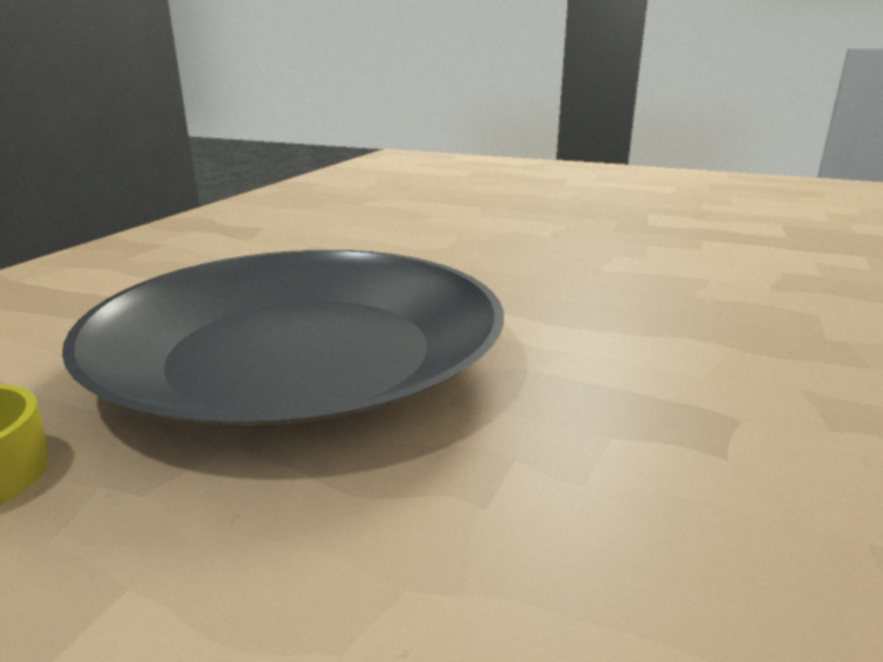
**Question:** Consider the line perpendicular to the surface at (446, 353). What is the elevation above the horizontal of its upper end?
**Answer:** 62 degrees

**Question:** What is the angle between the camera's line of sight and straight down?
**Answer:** 66 degrees

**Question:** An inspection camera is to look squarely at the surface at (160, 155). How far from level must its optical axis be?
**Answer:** 0 degrees

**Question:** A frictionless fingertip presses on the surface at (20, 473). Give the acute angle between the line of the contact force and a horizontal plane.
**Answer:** 5 degrees

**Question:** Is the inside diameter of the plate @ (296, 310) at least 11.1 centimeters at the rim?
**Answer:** yes

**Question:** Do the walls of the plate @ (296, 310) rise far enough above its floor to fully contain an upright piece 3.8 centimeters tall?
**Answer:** no

